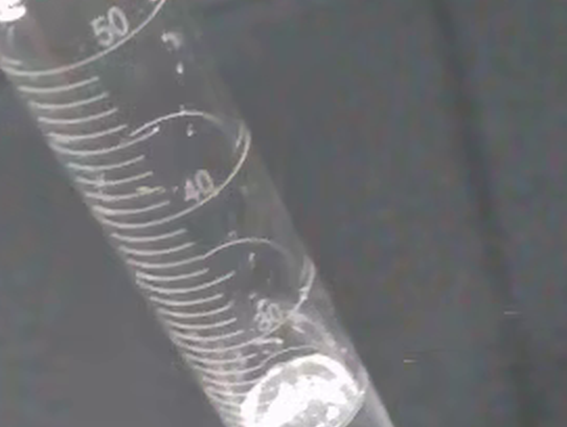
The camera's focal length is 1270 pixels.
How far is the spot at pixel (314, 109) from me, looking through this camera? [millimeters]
Its depth is about 402 mm.
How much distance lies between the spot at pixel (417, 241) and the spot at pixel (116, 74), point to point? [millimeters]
190 mm or so.
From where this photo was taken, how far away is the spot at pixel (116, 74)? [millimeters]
Depth: 163 mm.
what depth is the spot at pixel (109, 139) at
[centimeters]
Maybe 16.9 cm.
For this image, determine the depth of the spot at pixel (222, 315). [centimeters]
Roughly 19.4 cm from the viewpoint.
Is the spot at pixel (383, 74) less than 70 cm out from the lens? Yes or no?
yes
